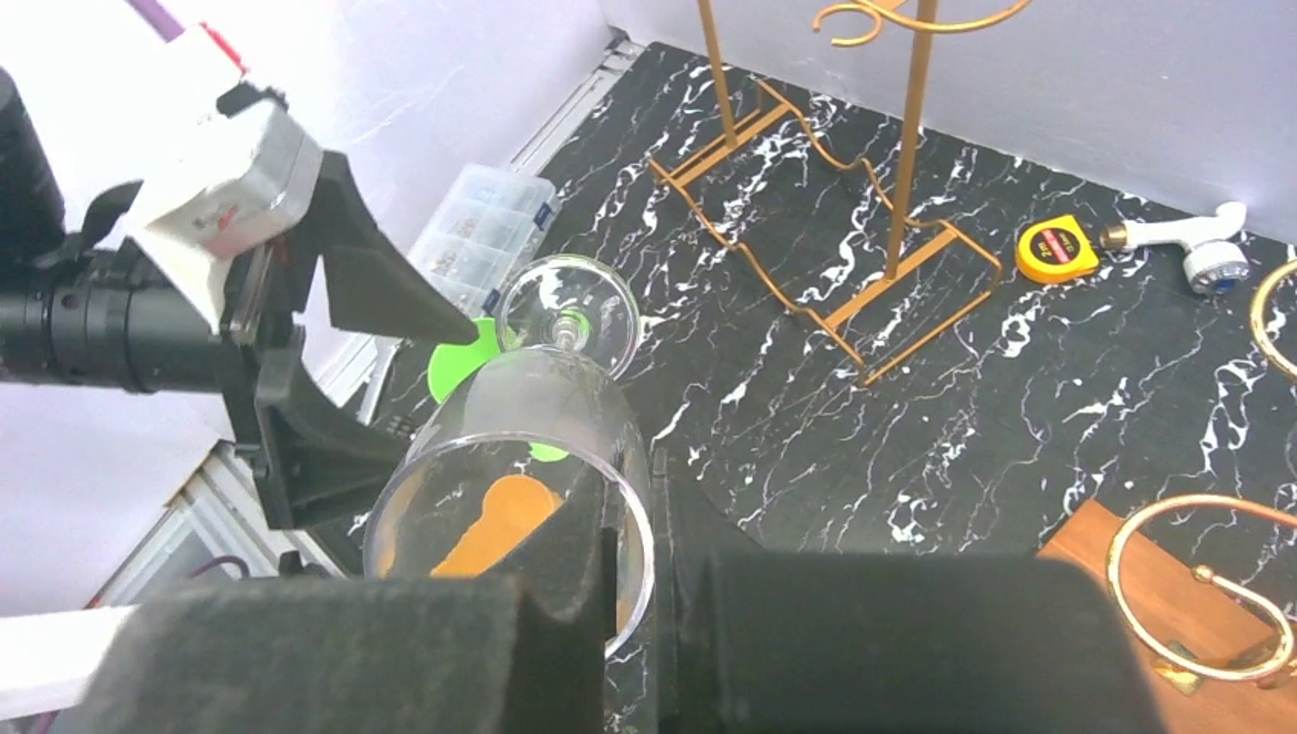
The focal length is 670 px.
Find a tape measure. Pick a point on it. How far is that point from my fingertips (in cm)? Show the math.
Where the fingertips would meet: pixel (641, 458), depth ≈ 14.9 cm
Tape measure: pixel (1056, 256), depth ≈ 58.4 cm
Ahead = object depth − fingertip depth = 58.4 − 14.9 = 43.5 cm
Right of the fingertips ≈ 36.3 cm
Down from the fingertips ≈ -12.4 cm
Total distance = √(ahead² + right² + down²) = √(43.5² + 36.3² + (-12.4)²) = 58.0 cm
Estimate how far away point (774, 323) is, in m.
0.655
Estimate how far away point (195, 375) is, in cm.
26.1
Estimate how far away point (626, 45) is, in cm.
91.4
